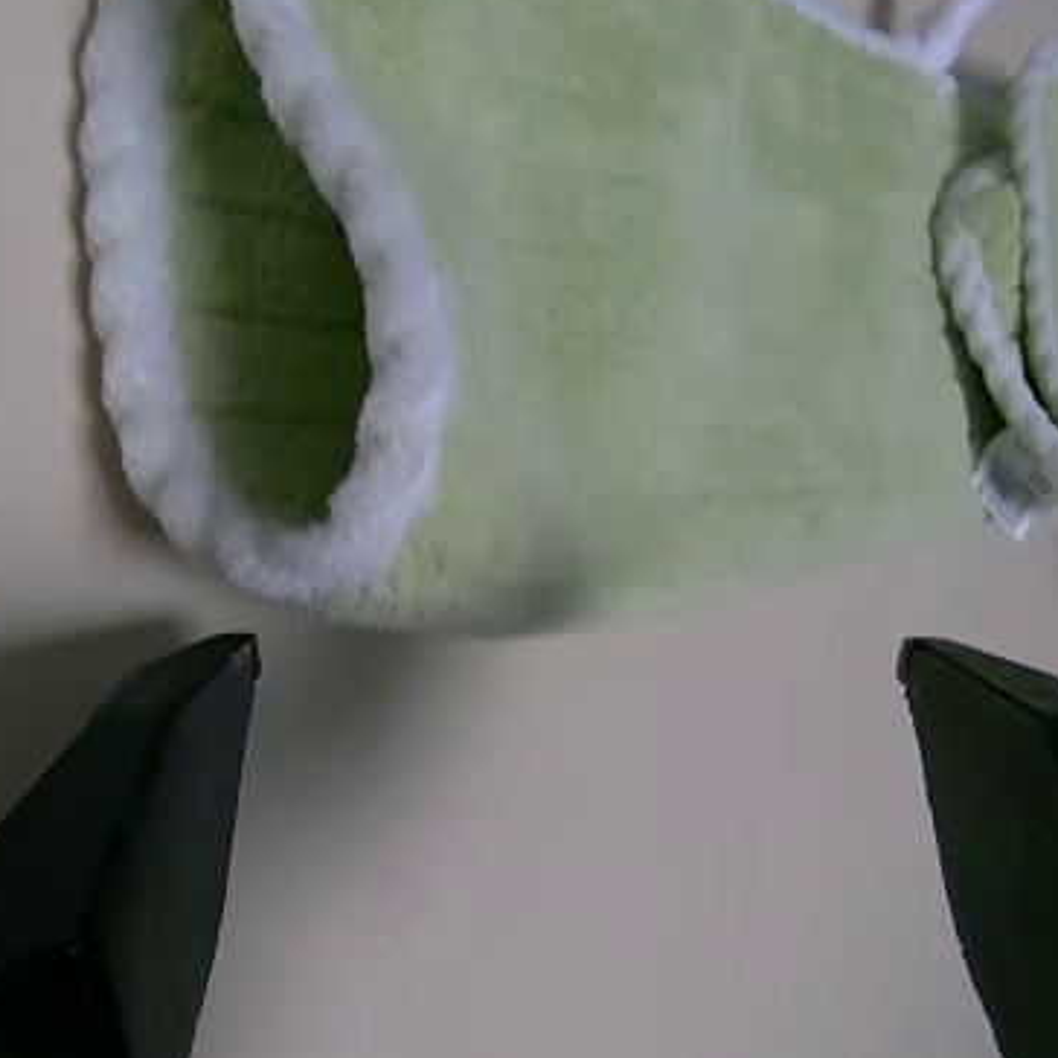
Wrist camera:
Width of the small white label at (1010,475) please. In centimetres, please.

~1.7 centimetres

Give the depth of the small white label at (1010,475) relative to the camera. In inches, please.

~10.9 inches

